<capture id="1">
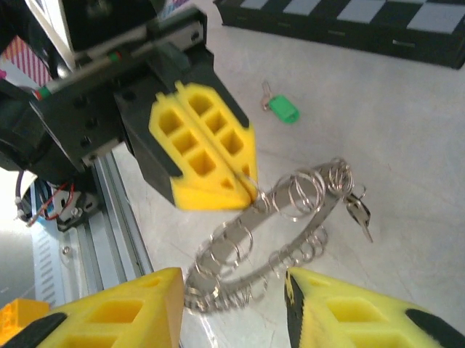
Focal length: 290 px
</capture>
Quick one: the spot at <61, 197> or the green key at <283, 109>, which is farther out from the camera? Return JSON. {"result": "spot at <61, 197>"}
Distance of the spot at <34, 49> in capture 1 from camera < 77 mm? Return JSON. {"result": false}
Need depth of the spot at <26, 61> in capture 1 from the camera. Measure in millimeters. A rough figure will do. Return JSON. {"result_mm": 579}
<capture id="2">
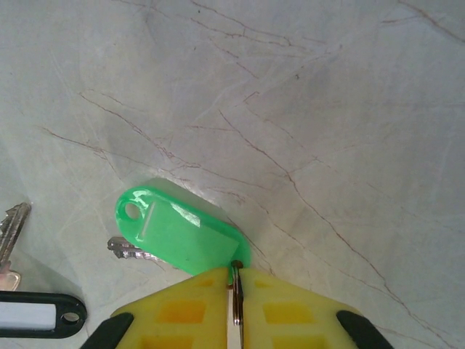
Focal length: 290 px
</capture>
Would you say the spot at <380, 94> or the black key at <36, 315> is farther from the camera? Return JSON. {"result": "black key at <36, 315>"}
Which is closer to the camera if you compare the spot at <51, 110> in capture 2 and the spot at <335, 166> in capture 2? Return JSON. {"result": "spot at <335, 166> in capture 2"}
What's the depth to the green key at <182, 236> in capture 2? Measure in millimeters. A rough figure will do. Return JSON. {"result_mm": 95}
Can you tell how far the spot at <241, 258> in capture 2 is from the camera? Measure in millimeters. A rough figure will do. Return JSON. {"result_mm": 93}
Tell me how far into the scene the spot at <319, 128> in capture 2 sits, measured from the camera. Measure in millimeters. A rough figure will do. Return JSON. {"result_mm": 79}
